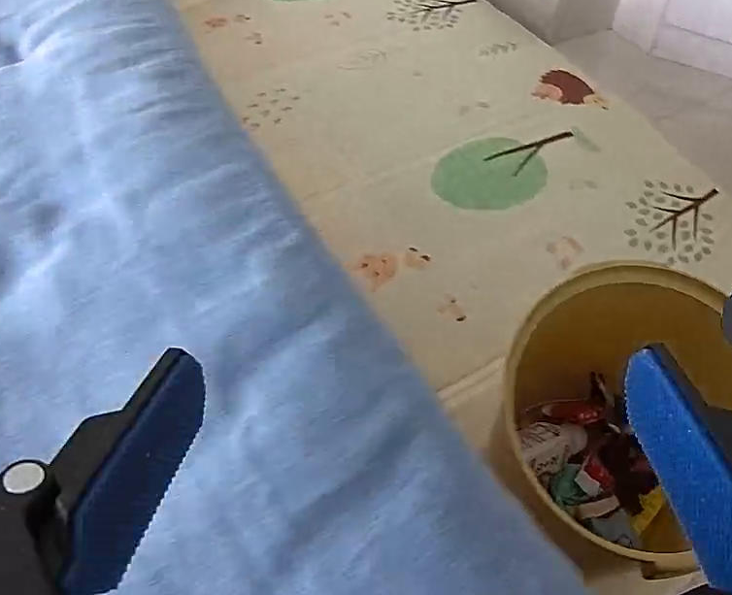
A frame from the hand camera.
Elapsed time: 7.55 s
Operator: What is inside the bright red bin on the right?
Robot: The bin is yellow; it holds mixed litter.
Operator: What's the range from the camera to the point at column 700, row 108, in centimeters? Answer in JSON.
Robot: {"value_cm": 114.8}
Operator: Give me the range from the camera to the spot near column 569, row 460. Use centimeters. Answer in JSON.
Robot: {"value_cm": 65.3}
Operator: How far off is the yellow trash bin near column 608, row 324 from whoever took this picture, in centimeters? Answer in JSON.
Robot: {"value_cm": 57.6}
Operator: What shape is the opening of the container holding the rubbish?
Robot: The opening is round.
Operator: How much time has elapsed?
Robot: 7.55 s
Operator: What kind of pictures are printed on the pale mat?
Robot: It is printed with trees, leaves and small animals.
